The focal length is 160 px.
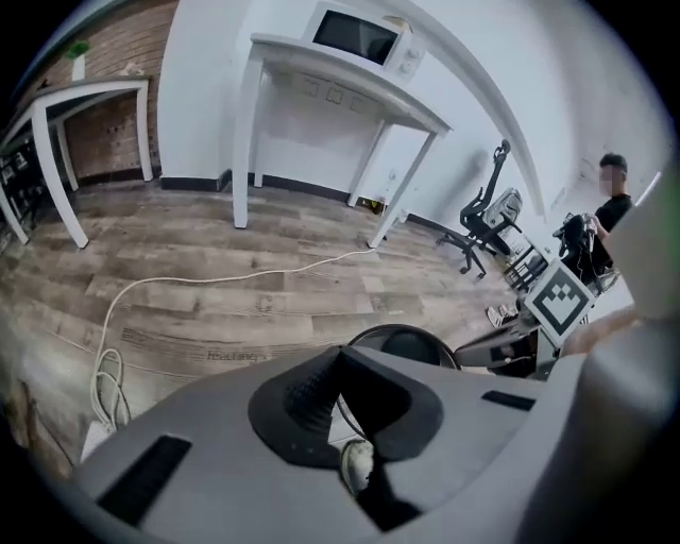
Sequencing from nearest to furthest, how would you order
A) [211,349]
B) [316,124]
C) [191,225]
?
[211,349] < [191,225] < [316,124]

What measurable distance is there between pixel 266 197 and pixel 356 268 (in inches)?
29.04

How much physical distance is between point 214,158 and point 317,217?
71.3 cm

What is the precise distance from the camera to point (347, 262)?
78.3 centimetres

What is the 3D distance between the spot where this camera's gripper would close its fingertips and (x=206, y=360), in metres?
0.463

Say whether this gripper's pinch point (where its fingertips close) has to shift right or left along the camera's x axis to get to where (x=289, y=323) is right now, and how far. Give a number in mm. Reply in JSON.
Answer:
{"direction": "left", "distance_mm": 166}

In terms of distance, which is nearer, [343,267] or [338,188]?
[343,267]

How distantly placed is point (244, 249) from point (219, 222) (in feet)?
0.765

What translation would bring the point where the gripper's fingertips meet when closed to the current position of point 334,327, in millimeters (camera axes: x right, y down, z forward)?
(-23, 151, 424)

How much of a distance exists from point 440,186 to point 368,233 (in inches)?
38.87

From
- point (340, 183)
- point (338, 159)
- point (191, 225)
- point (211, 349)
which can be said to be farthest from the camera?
point (340, 183)

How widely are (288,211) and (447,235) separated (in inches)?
67.74

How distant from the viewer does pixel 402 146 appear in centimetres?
96.9

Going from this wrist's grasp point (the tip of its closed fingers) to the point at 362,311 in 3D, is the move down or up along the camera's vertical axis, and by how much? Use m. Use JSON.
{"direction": "down", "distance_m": 0.118}

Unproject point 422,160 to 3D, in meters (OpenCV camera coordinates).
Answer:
(0.371, -0.479, 0.581)

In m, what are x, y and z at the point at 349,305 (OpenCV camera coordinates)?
(0.042, 0.145, 0.620)

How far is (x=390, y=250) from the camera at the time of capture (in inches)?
39.94

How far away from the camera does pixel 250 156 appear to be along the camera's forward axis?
0.837 metres

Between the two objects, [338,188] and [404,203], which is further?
[338,188]

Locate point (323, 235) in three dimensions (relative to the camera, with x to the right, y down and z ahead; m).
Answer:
(-0.082, -0.185, 0.863)

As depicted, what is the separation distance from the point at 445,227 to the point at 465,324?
1.366m

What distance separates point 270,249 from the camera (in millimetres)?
664

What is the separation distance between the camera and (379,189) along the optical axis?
1230 mm

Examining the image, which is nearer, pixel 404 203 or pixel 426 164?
pixel 426 164

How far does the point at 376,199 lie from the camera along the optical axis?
50.94 inches

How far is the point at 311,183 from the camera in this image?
3.581 feet

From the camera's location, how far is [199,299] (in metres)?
0.414
